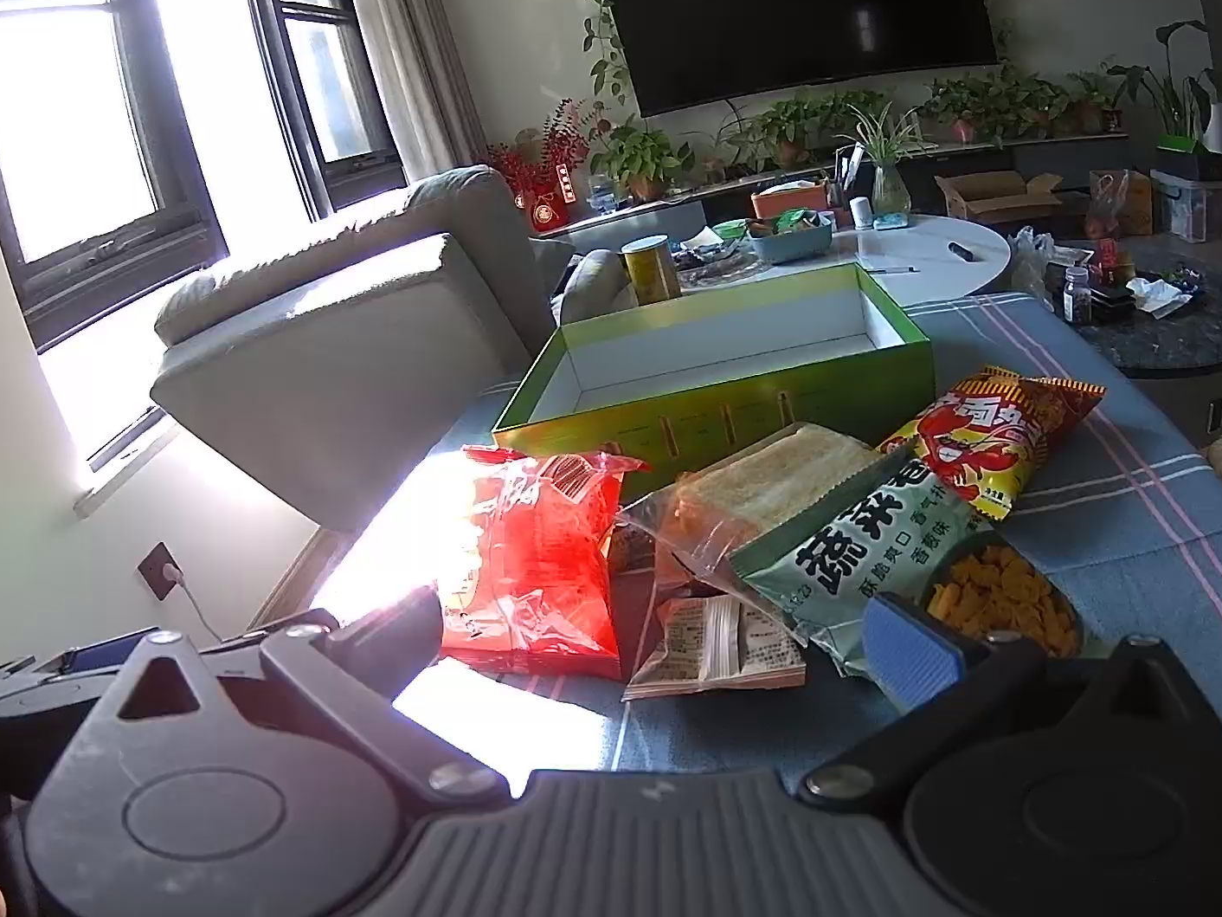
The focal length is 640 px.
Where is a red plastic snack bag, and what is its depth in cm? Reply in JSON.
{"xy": [524, 569], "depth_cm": 29.3}
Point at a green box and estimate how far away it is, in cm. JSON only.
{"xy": [812, 331], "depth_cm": 54.1}
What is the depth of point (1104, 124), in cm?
202.9
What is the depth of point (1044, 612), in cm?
18.8
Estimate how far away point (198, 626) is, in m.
0.989
